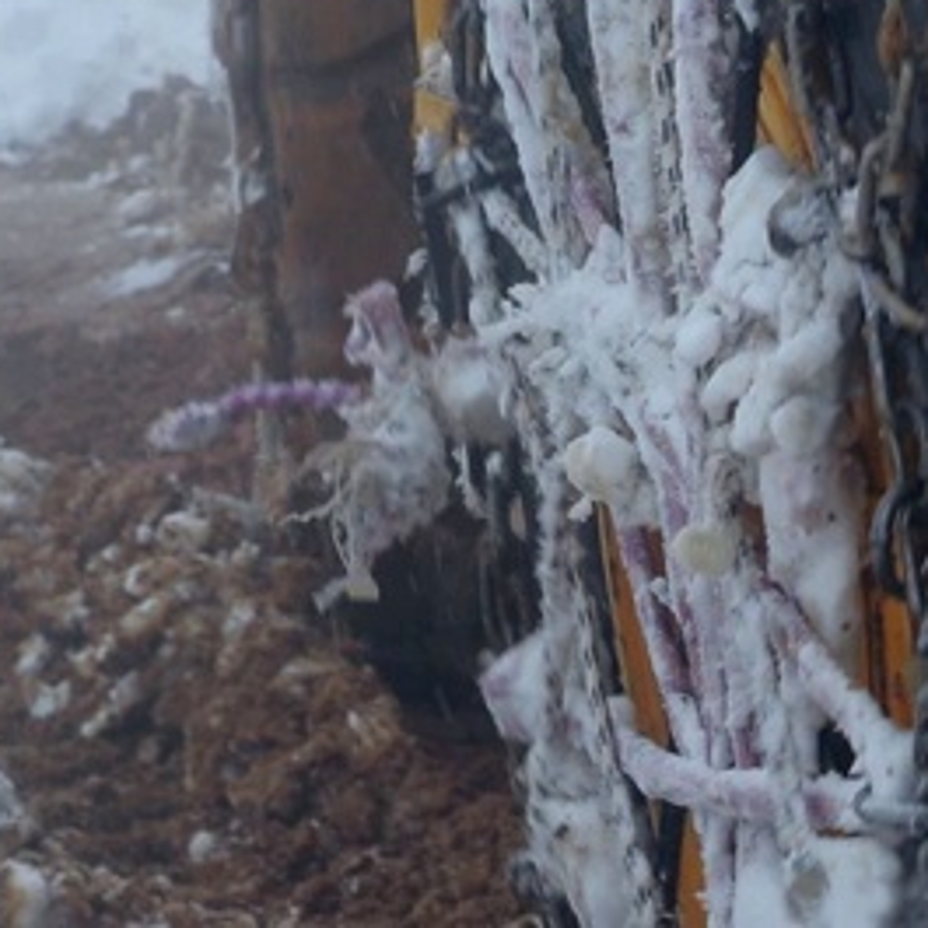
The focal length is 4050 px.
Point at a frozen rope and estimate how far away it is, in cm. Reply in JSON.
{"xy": [243, 404], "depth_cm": 363.7}
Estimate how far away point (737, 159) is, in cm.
226.0
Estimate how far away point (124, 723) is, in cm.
356.1
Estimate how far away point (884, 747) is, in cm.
212.9
